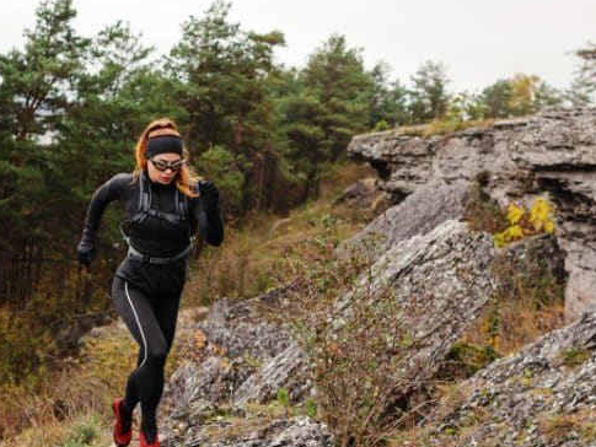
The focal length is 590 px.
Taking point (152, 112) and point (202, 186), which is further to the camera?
point (152, 112)

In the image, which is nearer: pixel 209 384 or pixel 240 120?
pixel 209 384

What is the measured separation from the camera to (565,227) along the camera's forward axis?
29.3ft

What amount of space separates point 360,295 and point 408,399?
1.34 m

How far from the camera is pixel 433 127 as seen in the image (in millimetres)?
15656

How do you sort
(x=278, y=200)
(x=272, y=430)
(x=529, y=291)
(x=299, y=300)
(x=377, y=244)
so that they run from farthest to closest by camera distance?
(x=278, y=200) > (x=529, y=291) > (x=377, y=244) > (x=299, y=300) > (x=272, y=430)

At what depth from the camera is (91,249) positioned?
4.27m

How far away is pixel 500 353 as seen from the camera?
20.5ft

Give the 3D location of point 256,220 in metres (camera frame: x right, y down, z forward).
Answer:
(-1.80, -0.13, 26.63)

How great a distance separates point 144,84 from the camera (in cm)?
2023

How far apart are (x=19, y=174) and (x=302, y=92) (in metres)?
16.5

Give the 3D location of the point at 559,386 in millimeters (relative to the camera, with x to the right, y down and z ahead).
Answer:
(2035, 1266, 4424)

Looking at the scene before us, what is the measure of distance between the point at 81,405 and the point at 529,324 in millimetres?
6050

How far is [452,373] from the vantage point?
5.63 m

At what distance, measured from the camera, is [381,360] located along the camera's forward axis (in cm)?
428

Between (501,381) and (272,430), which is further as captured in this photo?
(501,381)

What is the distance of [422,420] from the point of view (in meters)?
4.87

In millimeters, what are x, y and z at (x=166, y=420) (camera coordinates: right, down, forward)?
(-1054, 1599, 4888)

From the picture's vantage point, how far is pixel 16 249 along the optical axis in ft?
73.0

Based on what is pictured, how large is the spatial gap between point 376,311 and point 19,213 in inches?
711

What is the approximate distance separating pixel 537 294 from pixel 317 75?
84.6ft

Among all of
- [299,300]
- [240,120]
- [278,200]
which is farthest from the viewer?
[278,200]

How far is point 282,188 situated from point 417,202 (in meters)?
22.7
